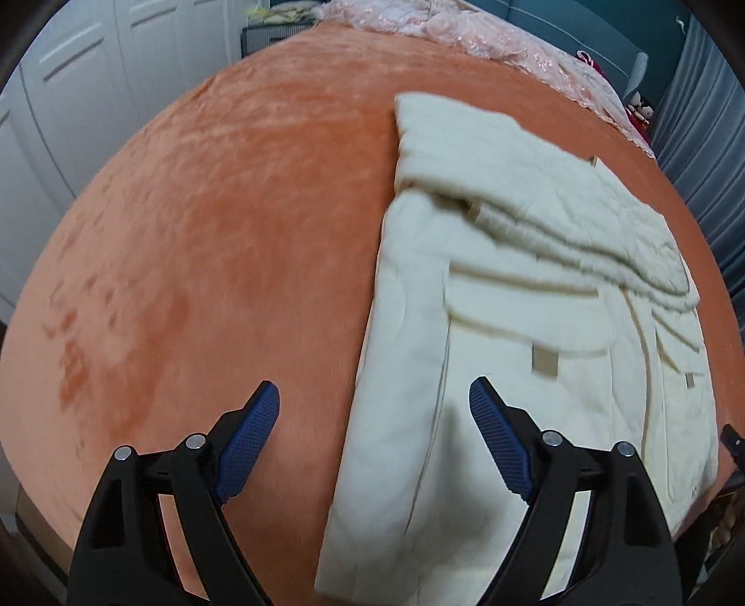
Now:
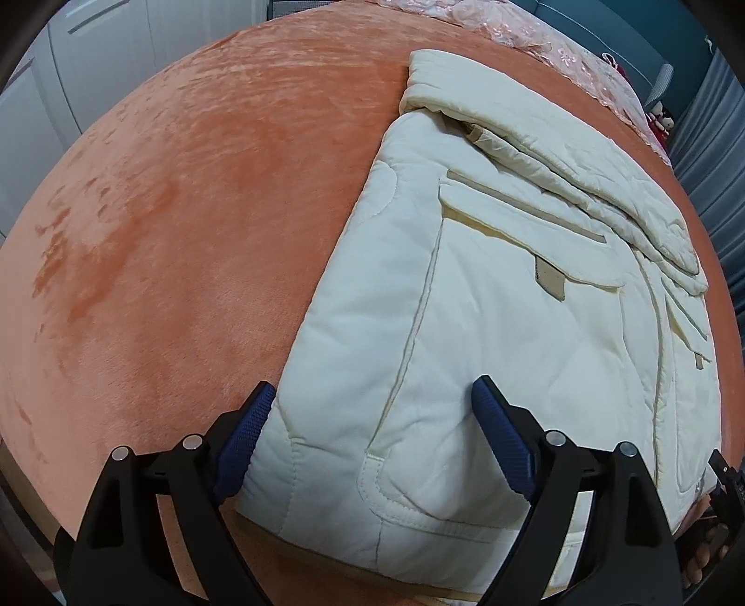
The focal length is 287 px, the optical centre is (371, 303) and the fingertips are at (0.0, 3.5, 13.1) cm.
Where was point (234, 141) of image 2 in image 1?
[232, 239]
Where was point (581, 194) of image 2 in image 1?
[574, 253]
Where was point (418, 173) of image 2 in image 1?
[423, 282]
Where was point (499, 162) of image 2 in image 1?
[496, 237]
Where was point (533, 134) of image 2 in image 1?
[527, 198]
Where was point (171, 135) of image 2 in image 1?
[165, 227]
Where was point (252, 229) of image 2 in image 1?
[272, 350]
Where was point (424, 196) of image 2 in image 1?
[431, 308]
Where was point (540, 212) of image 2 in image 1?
[536, 285]
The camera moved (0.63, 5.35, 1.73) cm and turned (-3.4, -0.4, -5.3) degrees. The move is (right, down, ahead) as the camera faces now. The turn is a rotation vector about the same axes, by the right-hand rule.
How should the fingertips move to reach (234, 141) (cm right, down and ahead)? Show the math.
Match in image 1: (232, 239)
Lens distortion: too large to triangulate
Depth by eye ≈ 17.4 cm
Right of the camera ≈ -10.4 cm
Down from the camera ≈ -12.3 cm
Offset = (right, down, depth) - fingertips = (-10.4, -12.3, 17.4) - (0.0, 3.5, 13.1) = (-10.4, -15.8, 4.3) cm
Would the fingertips close on that exact spot? no
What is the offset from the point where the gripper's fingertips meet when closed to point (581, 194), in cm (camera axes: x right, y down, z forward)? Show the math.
Match in image 1: (574, 253)
Lens distortion: too large to triangulate
Depth by eye ≈ 17.7 cm
Right of the camera ≈ 17.4 cm
Down from the camera ≈ -9.0 cm
Offset = (right, down, depth) - fingertips = (17.4, -9.0, 17.7) - (0.0, 3.5, 13.1) = (17.4, -12.5, 4.6) cm
Would the fingertips close on that exact spot? no
